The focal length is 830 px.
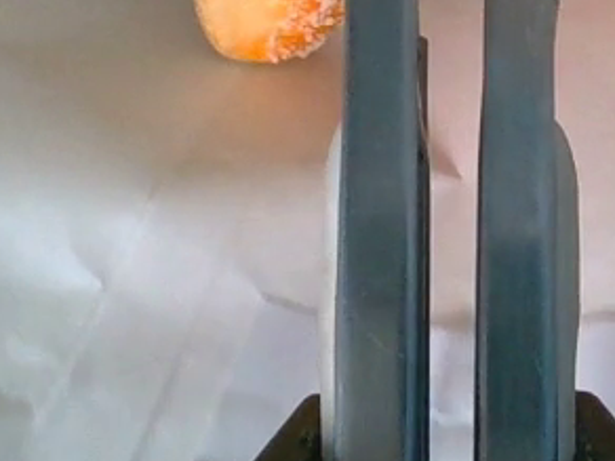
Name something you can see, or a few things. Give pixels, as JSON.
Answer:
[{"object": "paper bag", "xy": [38, 224]}]

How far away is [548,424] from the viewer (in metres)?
0.07

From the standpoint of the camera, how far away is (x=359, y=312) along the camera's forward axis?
8.0cm

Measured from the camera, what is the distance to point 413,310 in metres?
0.08

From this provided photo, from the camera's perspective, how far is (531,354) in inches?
3.01

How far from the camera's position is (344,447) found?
0.08 metres

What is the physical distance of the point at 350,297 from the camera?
0.261 feet
